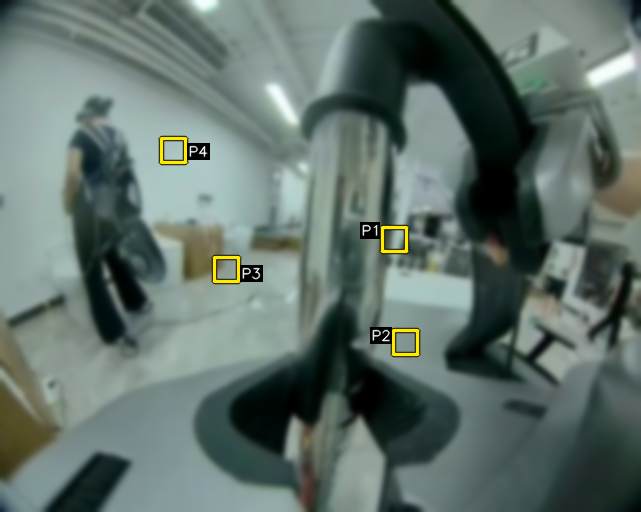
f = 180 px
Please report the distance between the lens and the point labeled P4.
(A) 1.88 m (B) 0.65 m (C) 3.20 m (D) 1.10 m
A
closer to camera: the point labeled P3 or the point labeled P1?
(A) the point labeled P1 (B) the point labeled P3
B
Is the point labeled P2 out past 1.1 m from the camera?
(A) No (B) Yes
A
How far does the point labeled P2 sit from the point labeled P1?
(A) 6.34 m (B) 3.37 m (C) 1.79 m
B
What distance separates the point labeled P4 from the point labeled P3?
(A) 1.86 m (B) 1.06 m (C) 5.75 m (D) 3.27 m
A
